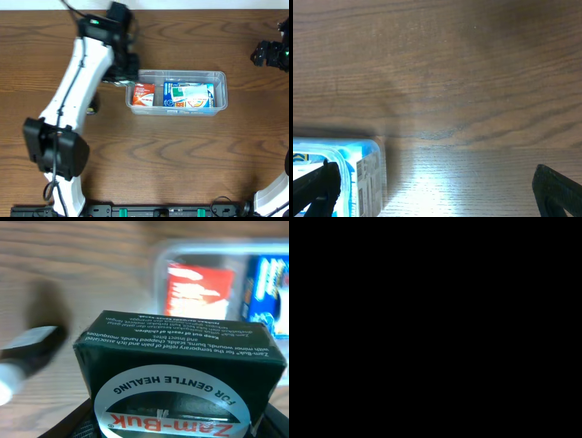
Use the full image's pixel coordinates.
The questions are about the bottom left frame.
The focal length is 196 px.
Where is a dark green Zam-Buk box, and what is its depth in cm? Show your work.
Position in the image: (179, 356)
Endpoints: (82, 374), (282, 374)
Apparent size = 282 − 82 = 200 px
Physical size ≈ 6.2 cm
Depth = focal length × physical size / apparent size = 196 × 6.2 / 200 = 6.1 cm
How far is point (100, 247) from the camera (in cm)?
22.2
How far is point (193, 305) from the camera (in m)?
0.22
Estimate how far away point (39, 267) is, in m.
0.22
